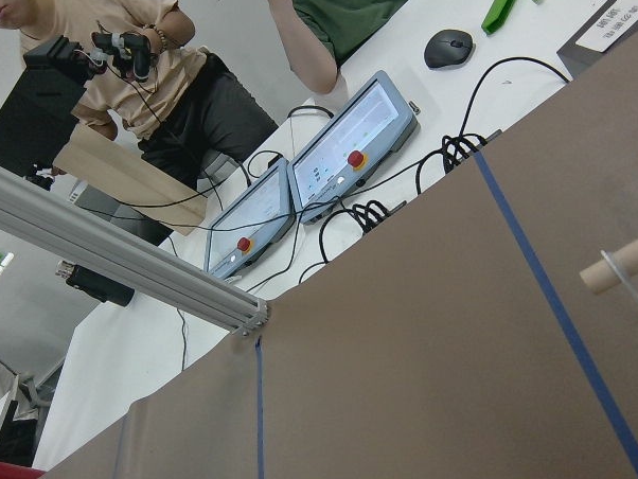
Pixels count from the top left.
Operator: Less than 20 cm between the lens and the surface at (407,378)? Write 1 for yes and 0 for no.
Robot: 0
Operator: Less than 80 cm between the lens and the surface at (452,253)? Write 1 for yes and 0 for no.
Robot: 1
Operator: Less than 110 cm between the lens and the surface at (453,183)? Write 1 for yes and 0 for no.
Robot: 1
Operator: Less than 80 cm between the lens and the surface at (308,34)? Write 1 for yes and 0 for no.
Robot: 0
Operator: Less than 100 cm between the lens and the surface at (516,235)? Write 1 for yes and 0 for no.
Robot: 1
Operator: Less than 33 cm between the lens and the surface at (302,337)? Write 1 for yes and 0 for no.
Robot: 0
